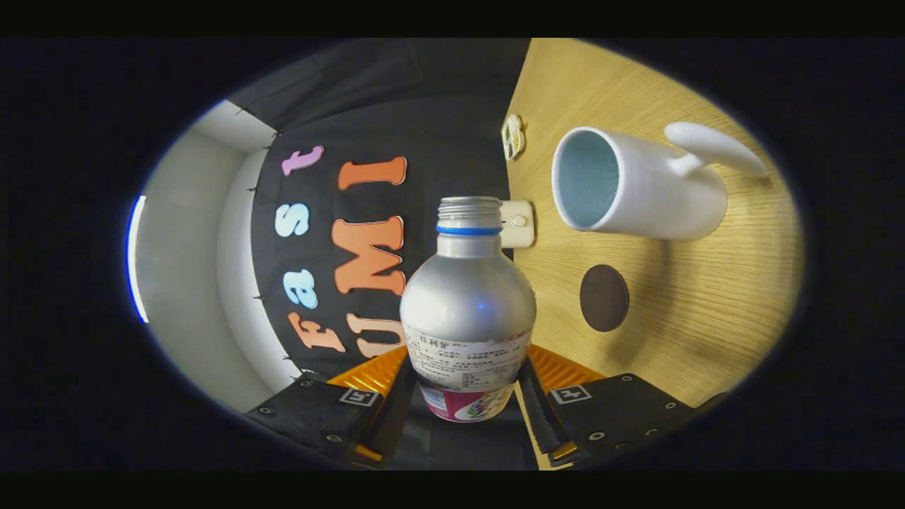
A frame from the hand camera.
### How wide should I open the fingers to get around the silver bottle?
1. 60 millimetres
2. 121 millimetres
1.

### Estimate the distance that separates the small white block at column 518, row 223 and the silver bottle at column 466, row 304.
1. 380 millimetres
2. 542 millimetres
1.

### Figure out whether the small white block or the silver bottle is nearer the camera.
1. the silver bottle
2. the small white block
1.

